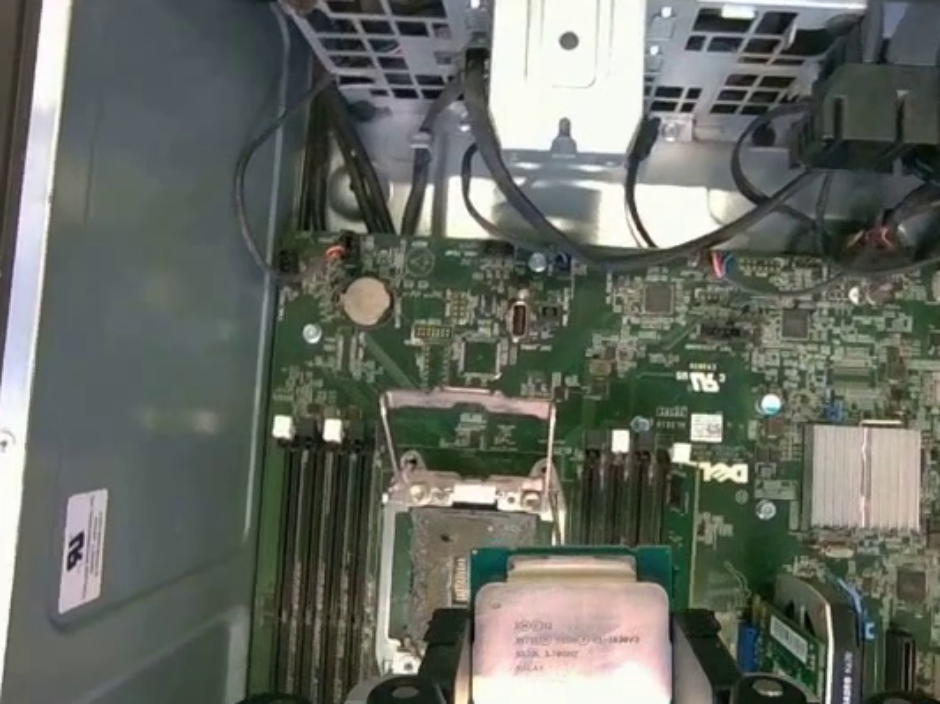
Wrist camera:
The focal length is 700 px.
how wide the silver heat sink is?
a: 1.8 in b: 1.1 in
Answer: a
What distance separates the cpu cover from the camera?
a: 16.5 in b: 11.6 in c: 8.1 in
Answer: b
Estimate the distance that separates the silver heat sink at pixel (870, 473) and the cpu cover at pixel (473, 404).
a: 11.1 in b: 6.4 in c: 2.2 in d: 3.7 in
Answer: b
